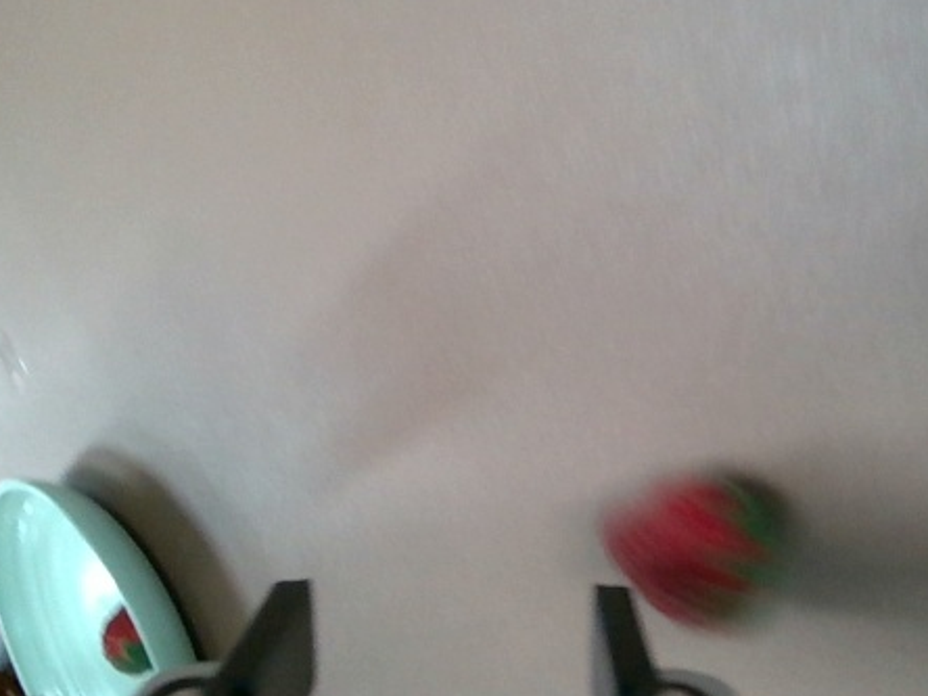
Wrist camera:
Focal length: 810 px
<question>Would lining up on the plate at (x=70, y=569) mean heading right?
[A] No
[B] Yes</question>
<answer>[A] No</answer>
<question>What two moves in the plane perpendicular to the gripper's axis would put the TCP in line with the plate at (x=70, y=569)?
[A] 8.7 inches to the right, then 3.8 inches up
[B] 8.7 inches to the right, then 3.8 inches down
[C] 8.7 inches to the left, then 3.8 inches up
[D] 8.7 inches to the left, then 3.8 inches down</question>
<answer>[D] 8.7 inches to the left, then 3.8 inches down</answer>
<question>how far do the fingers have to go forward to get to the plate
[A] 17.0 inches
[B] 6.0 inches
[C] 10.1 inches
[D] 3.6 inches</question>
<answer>[C] 10.1 inches</answer>
